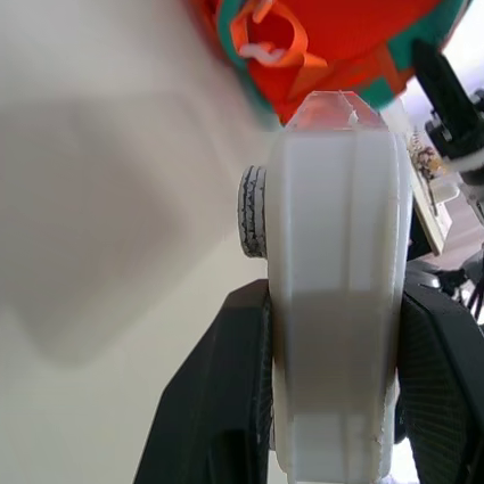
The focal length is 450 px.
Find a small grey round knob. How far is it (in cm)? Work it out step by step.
Pixel: (249, 208)
Edges: (251, 166), (252, 256)
Span in pixels = sqrt((252 - 251)**2 + (256 - 166)**2) = 90 px
True span ~ 2.1 cm
Distance from the camera = focal length * true span / span in pixels = 450 * 2.1 / 90 = 10.5 cm
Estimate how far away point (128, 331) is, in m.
0.167
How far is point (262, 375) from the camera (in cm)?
6.8
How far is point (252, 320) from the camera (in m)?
0.078
